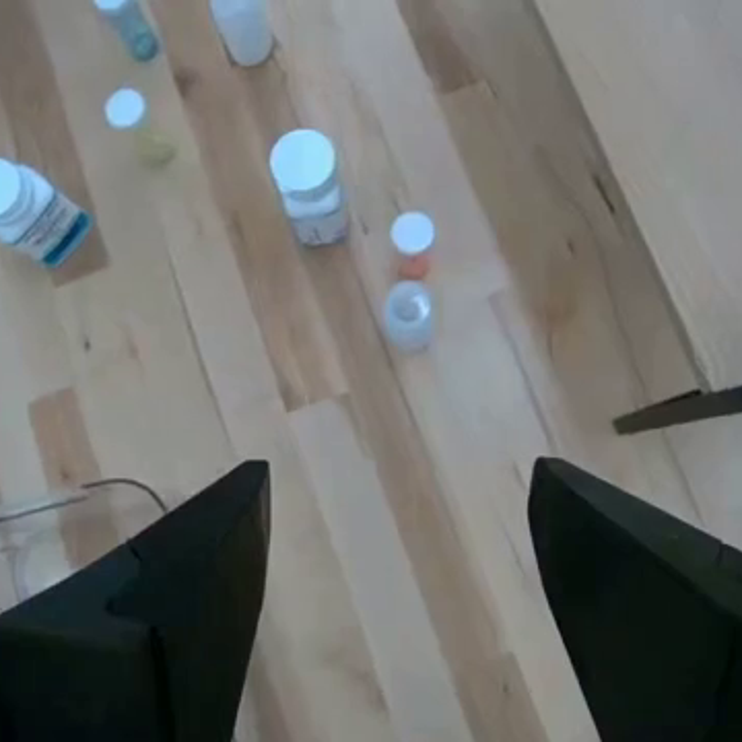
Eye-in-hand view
[request] If the arm swaps the places of the white bottle at 301,163 and the small pale translucent bottle at 128,106, which way does the small pale translucent bottle at 128,106 travel in the image, right or left?
[reply] Right.
[request] In image pixel coordinates, with x growing rightward, does the small pale translucent bottle at 128,106 have a larger x value than the white bottle at 301,163?
[reply] No.
